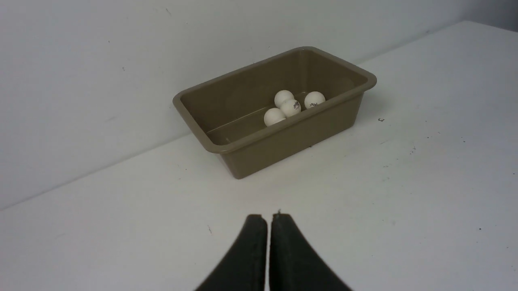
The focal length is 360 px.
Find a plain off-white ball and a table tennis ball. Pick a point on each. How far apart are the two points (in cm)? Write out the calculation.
Plain off-white ball: pixel (274, 115), depth: about 65.3 cm
Table tennis ball: pixel (283, 95), depth: about 70.5 cm
Offset in the image plane: about 4.8 cm
Depth offset = 70.5 - 65.3 = 5.2 cm
Distance = sqrt(offset in the image plane^2 + depth offset^2) = sqrt(4.8^2 + 5.2^2) = 7.1 cm
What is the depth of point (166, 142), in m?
0.714
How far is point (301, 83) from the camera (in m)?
0.760
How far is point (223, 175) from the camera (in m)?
0.602
